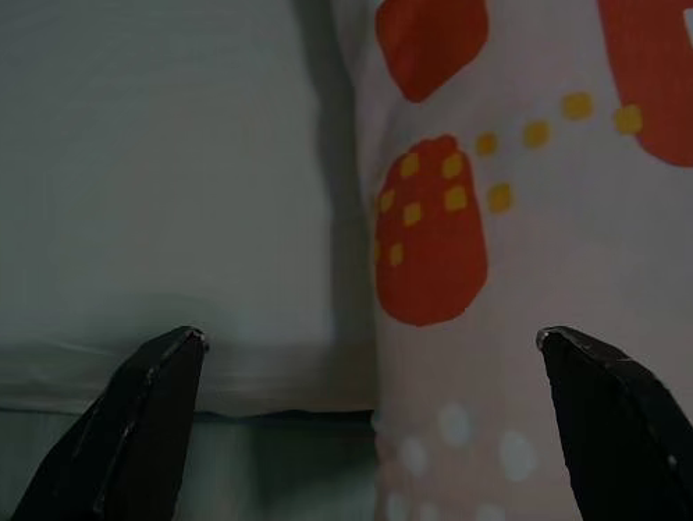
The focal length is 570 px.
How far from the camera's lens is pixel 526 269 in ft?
0.610

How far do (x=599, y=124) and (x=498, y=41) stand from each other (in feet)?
0.156

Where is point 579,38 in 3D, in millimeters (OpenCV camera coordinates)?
(78, -74, 194)

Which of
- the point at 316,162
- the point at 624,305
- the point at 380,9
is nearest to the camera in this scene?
the point at 624,305

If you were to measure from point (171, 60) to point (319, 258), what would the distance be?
0.597 feet

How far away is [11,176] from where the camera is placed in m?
0.373

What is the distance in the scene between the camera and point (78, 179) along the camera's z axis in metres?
0.365

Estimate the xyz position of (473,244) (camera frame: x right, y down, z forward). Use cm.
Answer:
(4.4, -0.5, 19.8)

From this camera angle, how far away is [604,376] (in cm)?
8.8

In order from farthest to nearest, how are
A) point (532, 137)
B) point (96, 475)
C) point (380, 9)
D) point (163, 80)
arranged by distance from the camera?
1. point (163, 80)
2. point (380, 9)
3. point (532, 137)
4. point (96, 475)

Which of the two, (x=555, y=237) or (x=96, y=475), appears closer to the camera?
(x=96, y=475)

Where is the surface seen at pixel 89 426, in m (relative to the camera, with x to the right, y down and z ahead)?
(-0.034, 0.022, 0.074)

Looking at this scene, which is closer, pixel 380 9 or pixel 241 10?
pixel 380 9

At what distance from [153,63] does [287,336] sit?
21.6cm

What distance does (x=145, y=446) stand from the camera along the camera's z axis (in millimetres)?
77

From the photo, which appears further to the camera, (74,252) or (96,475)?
(74,252)

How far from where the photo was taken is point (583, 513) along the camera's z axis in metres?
0.092

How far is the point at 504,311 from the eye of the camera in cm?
18.7

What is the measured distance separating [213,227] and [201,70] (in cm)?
11.6

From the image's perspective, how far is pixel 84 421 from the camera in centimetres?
7.5

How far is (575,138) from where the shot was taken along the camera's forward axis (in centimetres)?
18.7

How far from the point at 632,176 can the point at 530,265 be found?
41mm

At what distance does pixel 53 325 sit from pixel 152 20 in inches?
8.75
